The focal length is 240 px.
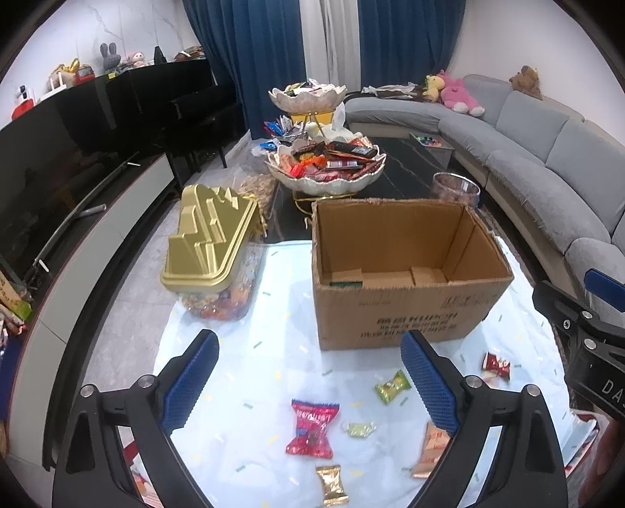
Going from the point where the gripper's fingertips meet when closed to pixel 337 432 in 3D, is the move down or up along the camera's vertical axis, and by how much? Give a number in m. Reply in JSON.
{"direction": "down", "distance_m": 0.172}

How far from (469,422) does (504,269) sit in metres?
0.25

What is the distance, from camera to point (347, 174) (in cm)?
47.5

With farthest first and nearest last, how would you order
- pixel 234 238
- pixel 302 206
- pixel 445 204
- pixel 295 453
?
pixel 302 206 → pixel 234 238 → pixel 445 204 → pixel 295 453

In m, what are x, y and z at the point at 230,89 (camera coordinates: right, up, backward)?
(-0.809, 1.790, -1.863)

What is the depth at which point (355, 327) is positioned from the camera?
10.48 inches

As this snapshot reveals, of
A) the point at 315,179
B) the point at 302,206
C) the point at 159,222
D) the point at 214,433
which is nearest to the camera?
the point at 214,433

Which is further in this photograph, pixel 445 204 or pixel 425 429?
pixel 445 204

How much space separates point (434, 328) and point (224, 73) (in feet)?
9.36

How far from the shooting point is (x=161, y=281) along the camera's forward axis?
31.2 centimetres

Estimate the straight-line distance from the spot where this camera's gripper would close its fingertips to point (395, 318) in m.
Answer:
0.15

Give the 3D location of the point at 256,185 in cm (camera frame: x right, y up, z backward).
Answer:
(-14.7, 22.1, -62.8)

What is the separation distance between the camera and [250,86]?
1.90 metres

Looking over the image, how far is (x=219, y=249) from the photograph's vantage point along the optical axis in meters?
0.32

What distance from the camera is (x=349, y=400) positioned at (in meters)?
0.27

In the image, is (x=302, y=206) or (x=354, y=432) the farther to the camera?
(x=302, y=206)

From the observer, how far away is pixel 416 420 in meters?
0.24

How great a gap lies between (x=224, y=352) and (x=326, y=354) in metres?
0.15

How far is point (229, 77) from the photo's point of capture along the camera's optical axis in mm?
1869

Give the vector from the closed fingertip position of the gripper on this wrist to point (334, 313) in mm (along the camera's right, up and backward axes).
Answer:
(26, -14, -112)

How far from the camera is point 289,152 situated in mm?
591

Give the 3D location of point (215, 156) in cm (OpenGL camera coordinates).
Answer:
(-91.8, 105.4, -202.8)

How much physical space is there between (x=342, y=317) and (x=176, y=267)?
237mm

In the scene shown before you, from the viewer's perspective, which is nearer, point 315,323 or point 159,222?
point 315,323

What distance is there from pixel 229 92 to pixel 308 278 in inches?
95.88

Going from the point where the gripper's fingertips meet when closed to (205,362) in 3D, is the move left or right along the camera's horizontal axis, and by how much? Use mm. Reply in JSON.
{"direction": "left", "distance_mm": 45}

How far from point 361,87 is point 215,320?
261.3cm
